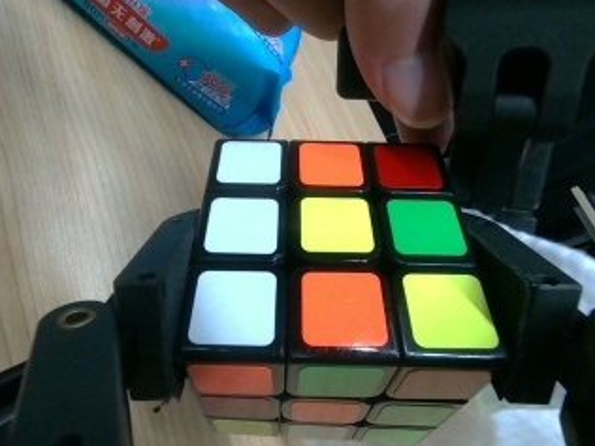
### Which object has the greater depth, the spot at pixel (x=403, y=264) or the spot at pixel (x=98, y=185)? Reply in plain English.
Looking at the spot at pixel (x=403, y=264) and the spot at pixel (x=98, y=185), the one further back is the spot at pixel (x=98, y=185).

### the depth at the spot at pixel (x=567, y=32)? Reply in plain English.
As far as I can tell, the spot at pixel (x=567, y=32) is 0.074 m from the camera.

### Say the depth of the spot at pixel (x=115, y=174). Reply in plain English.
The spot at pixel (x=115, y=174) appears at a camera distance of 0.204 m.

